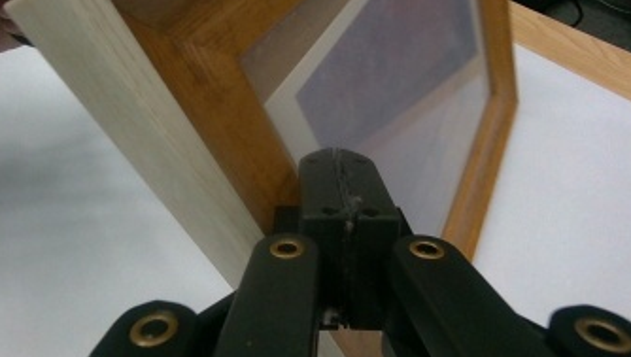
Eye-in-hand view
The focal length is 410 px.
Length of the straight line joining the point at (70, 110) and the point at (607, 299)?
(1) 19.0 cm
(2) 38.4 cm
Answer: (2) 38.4 cm
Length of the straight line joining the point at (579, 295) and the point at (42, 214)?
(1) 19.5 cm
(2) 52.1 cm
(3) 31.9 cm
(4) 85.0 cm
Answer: (3) 31.9 cm
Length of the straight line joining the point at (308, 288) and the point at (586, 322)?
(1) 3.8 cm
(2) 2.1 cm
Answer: (1) 3.8 cm
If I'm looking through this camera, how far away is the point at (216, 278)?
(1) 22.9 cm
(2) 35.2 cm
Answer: (1) 22.9 cm
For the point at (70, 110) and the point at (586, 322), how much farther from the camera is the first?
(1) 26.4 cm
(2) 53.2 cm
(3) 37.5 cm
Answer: (1) 26.4 cm
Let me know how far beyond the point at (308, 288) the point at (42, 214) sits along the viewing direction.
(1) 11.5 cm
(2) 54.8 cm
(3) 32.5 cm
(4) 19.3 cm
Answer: (4) 19.3 cm
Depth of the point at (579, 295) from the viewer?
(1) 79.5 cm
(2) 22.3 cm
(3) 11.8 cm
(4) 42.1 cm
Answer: (2) 22.3 cm
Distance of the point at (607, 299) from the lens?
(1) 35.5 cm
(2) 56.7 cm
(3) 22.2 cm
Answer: (3) 22.2 cm
